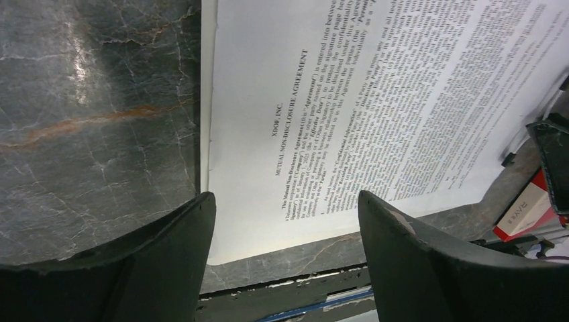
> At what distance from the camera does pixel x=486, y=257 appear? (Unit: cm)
around 6.8 centimeters
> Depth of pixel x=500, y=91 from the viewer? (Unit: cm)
around 22.9 centimeters
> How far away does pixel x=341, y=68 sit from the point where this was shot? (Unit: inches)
around 6.4 inches
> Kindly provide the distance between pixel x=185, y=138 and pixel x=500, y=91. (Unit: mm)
around 240 millimeters
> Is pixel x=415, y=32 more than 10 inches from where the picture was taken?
no
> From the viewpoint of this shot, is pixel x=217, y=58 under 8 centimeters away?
no
